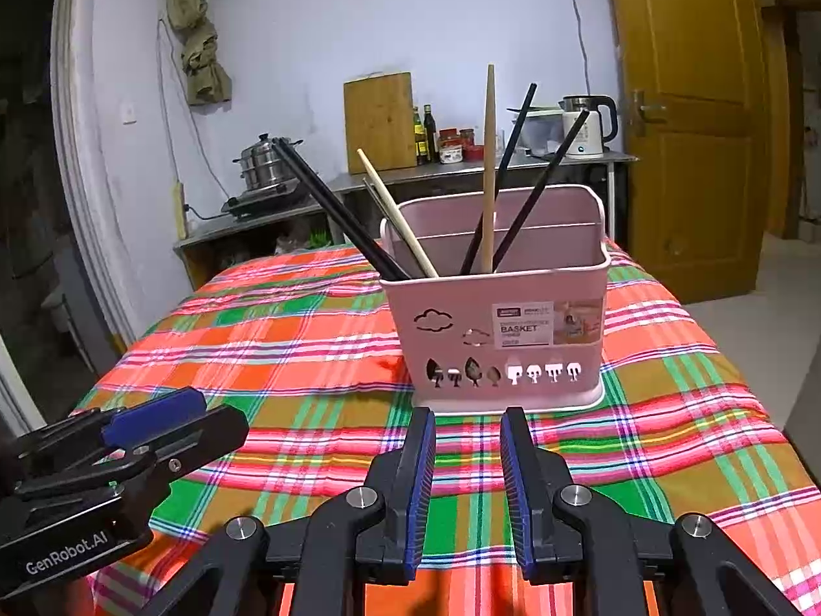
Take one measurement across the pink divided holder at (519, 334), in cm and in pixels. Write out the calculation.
Real size ≈ 13.6 cm
Edge pixels: (390, 308), (605, 294)
Size in pixels = √((605 − 390)² + (308 − 294)²) = 215 px
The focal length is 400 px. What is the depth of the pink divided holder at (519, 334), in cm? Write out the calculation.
Distance from the camera = focal length × real size / size in pixels = 400 × 13.6 / 215 = 25.3 cm
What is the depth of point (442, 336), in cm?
26.2
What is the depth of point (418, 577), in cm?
17.2
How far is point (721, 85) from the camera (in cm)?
122.3
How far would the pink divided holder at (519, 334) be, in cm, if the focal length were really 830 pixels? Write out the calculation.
Distance from the camera = focal length × real size / size in pixels = 830 × 13.6 / 215 = 52.5 cm
